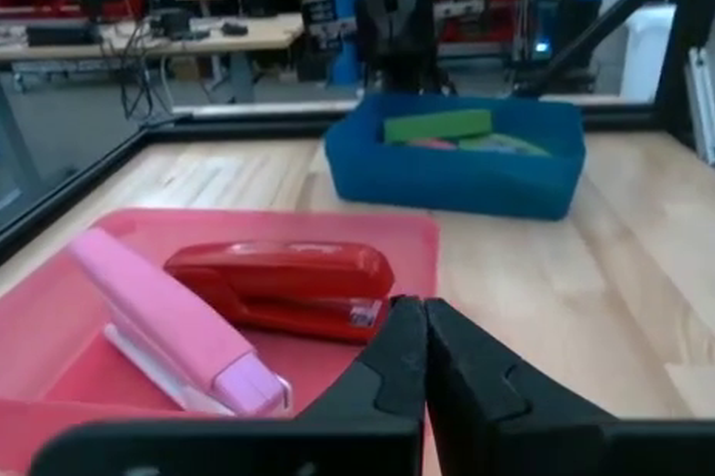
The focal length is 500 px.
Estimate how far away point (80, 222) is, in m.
0.512
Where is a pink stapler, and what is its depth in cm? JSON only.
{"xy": [168, 331], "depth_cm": 26.4}
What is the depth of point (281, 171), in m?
0.605
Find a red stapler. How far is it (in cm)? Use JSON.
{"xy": [292, 287], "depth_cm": 32.6}
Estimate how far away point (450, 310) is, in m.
0.098
